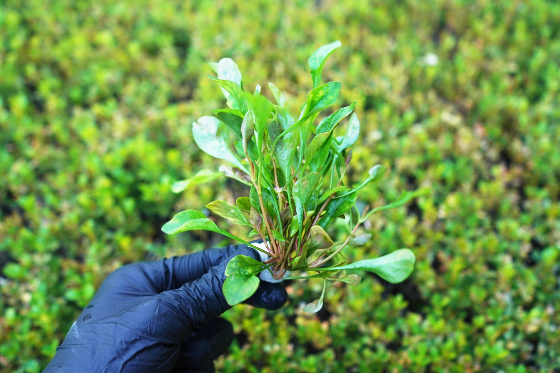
Under 60 cm from the camera, the plant stem at 335,251?
=> yes
is point 352,305 closer than 74 cm to the camera
=> yes
If I'm looking through this camera, how far away is the plant bundle at 287,184? Measure in cm.
=> 21.6 cm
Need depth of the light green leaf at 385,266 from the camera. Measure in cm.
=> 23.1 cm
the depth at point 212,129? Measure in cm.
=> 24.5 cm
Of the two, point 276,246 and point 364,318, which one is farther back?
=> point 364,318
Let me check the distance from the light green leaf at 385,266 to the plant stem at 335,251. Measure in cm.
=> 2.6 cm
